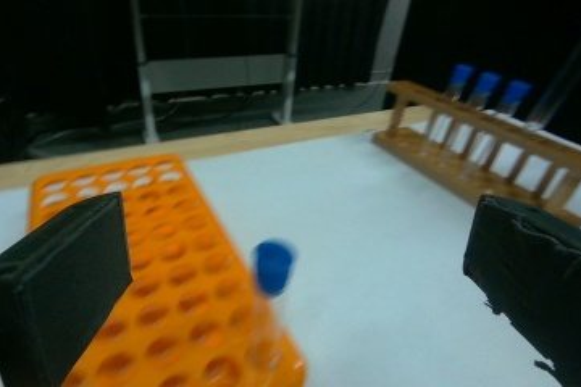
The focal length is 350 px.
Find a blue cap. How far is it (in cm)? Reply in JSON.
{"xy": [273, 252], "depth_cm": 13.9}
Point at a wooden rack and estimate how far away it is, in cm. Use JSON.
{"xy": [439, 163], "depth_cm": 42.6}
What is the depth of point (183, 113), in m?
2.079
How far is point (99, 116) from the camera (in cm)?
159.6
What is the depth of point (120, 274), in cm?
8.1
